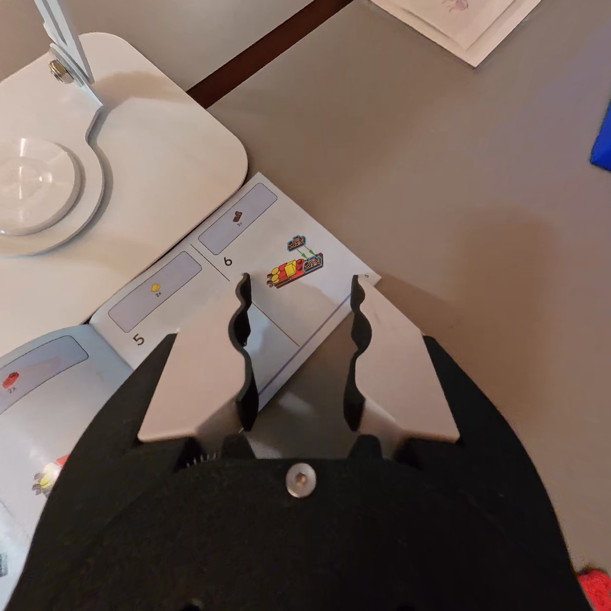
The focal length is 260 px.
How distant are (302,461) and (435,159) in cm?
19.8

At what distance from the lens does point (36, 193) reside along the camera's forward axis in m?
0.146

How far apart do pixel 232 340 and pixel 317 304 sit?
0.070 meters

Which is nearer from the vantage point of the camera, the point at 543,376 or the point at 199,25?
the point at 543,376

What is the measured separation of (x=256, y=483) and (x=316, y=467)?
0.040 ft

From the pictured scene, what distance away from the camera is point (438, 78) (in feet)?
0.613

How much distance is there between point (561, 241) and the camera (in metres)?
0.163

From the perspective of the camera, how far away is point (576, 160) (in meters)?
0.175

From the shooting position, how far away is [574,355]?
149mm

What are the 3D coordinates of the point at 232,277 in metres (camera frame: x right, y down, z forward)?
(-0.043, -0.016, 0.152)

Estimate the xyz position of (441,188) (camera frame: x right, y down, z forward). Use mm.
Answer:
(90, -77, 169)

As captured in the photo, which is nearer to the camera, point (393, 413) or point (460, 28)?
point (393, 413)

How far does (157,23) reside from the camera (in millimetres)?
189

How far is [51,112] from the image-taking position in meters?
0.163

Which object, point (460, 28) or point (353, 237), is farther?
point (460, 28)

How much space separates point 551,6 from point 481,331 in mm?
274

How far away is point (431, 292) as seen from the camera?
0.154 m

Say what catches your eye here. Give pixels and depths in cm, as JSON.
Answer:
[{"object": "instruction booklet", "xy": [264, 264], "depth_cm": 15.4}]
